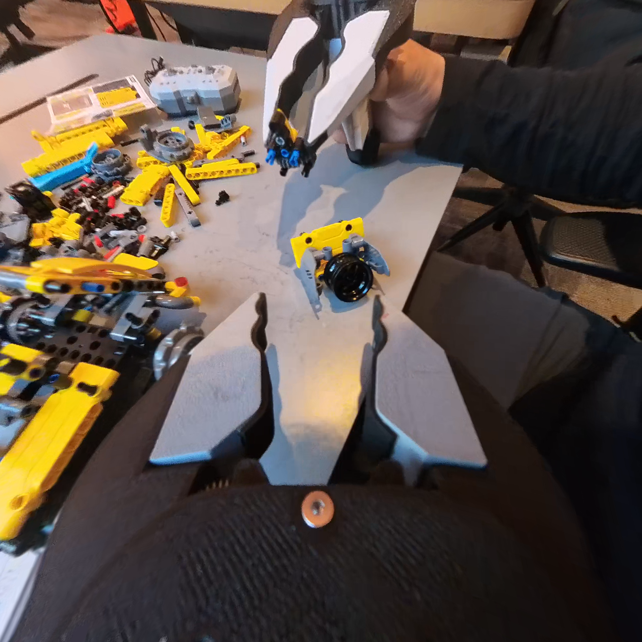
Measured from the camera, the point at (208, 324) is 20.0 cm away.
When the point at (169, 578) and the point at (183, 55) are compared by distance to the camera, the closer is the point at (169, 578).
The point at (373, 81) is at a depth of 16.7 cm.
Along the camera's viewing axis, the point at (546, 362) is 25.9 cm out.
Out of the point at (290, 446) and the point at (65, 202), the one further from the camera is the point at (65, 202).
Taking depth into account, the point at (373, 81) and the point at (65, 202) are 30.1 cm apart.
